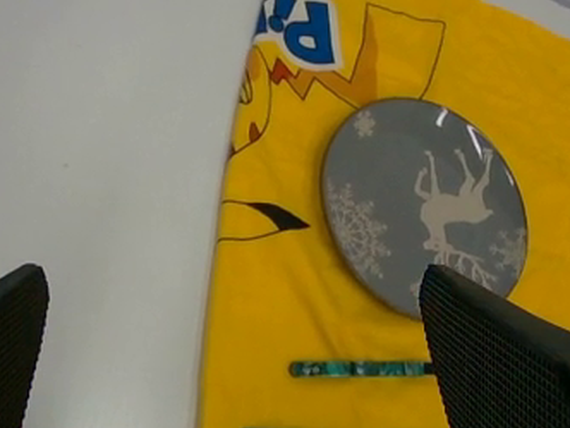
[request] Find the difference in distance from the camera, the point at x=423, y=195 versus the point at x=514, y=360.
A. 51.3cm
B. 182.1cm
C. 96.7cm
D. 342.9cm
[reply] A. 51.3cm
[request] Now determine: the point at x=460, y=136 or the point at x=30, y=401, which is farther from the camera?
A. the point at x=460, y=136
B. the point at x=30, y=401
[reply] A. the point at x=460, y=136
[request] Let me know the depth of the point at x=133, y=330.
A. 48.8cm
B. 24.3cm
C. 12.1cm
D. 98.1cm
[reply] A. 48.8cm
[request] Length of the straight line joining the point at x=423, y=195 and the point at x=460, y=136?
A. 7.7cm
B. 3.5cm
[reply] A. 7.7cm
[request] So how much further back is the point at x=519, y=100 than the point at x=218, y=215, then?
A. 17.3cm
B. 35.8cm
[reply] A. 17.3cm
